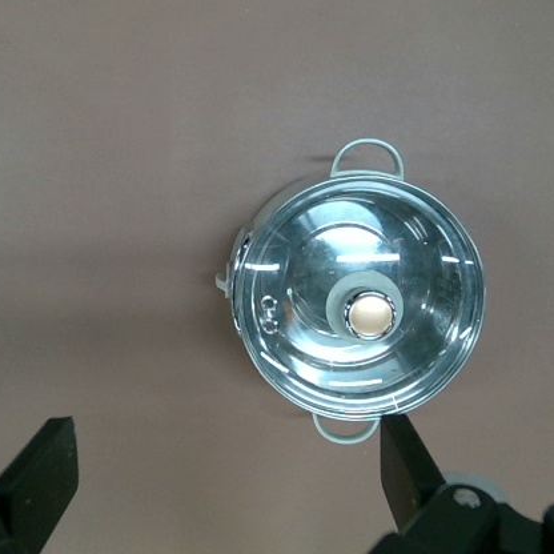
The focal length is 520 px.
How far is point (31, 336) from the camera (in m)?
0.638
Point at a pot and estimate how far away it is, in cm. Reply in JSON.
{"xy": [353, 281], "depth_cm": 46.2}
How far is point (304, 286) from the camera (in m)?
0.587
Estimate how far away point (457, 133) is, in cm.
60.9
